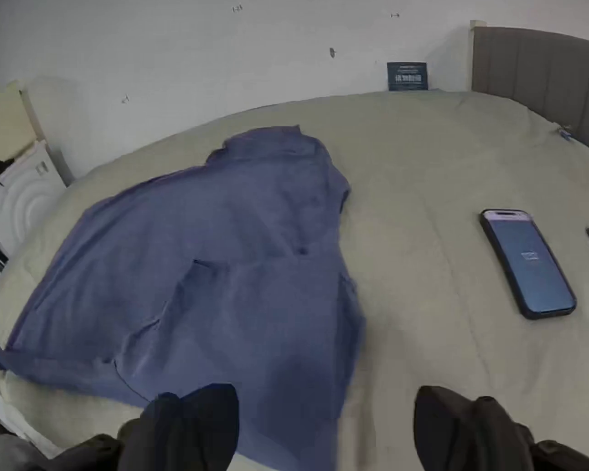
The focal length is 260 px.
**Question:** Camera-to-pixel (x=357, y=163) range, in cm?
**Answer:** roughly 40.9 centimeters

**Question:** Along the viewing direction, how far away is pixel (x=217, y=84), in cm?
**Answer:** roughly 101.2 centimeters

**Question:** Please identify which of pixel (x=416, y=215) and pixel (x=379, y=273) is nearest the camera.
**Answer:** pixel (x=379, y=273)

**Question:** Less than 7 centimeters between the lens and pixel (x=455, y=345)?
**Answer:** no

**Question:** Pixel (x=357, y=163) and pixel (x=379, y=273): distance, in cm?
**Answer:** roughly 23.2 centimeters

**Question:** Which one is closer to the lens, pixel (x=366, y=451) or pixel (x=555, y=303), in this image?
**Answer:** pixel (x=366, y=451)

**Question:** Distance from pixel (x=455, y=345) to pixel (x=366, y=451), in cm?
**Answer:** roughly 10.9 centimeters

